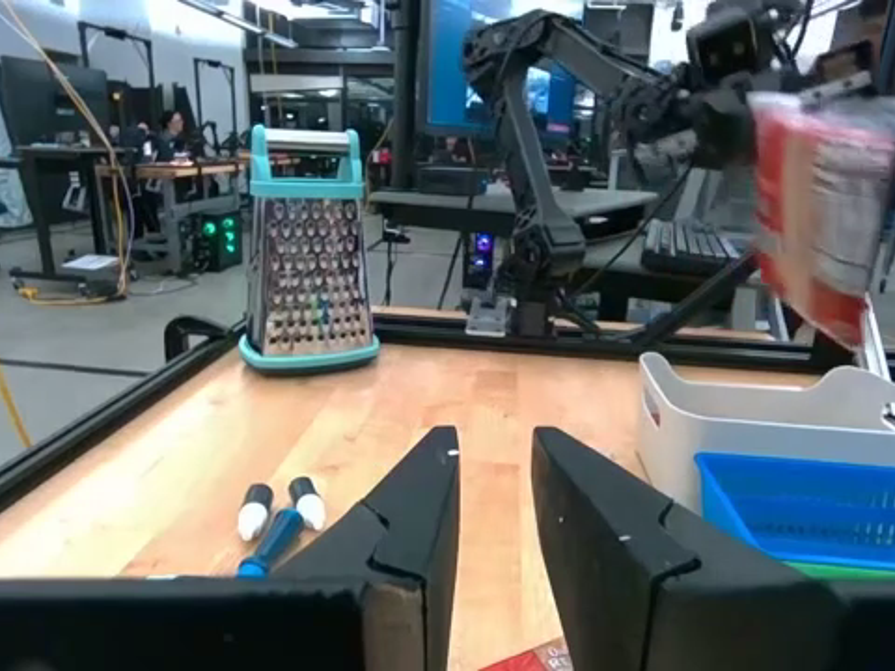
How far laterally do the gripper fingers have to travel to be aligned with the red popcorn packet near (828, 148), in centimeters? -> 24.6 cm to the right
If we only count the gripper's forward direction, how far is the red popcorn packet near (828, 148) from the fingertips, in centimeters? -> approximately 31.7 cm
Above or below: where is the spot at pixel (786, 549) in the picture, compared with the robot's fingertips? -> below
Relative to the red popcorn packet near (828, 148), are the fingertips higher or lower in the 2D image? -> lower
